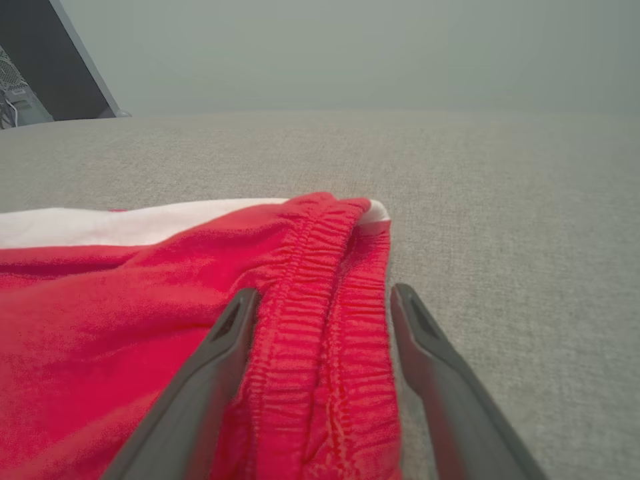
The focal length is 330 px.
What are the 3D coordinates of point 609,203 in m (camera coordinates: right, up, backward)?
(0.137, 0.018, -0.153)

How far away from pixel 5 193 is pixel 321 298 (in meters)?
0.27

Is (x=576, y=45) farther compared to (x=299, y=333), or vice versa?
(x=576, y=45)

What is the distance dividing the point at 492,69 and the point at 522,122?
0.924ft

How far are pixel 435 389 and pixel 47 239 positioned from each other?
0.17 metres

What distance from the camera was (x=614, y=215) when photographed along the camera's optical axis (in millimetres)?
147

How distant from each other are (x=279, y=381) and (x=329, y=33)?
0.49m

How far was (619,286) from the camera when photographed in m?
0.12

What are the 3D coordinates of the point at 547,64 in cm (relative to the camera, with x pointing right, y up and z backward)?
(29.2, 22.6, -41.5)

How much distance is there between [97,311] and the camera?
111 millimetres

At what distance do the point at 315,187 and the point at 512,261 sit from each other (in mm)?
103

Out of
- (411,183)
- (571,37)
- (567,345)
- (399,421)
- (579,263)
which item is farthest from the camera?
(571,37)

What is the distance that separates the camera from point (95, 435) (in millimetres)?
89

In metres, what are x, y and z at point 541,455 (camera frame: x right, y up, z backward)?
(0.061, -0.059, -0.089)

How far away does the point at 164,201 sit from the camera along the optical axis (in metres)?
0.20

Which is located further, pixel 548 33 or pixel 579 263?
pixel 548 33

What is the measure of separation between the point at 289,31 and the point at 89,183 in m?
0.37

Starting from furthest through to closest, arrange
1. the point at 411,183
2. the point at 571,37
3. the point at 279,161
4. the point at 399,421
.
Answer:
the point at 571,37 > the point at 279,161 > the point at 411,183 > the point at 399,421

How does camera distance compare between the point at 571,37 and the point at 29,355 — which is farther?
the point at 571,37

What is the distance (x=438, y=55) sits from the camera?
43.9 centimetres

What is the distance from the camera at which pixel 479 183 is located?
17.4 centimetres

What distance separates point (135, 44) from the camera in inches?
20.98

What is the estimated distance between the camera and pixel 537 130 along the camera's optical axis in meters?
0.21
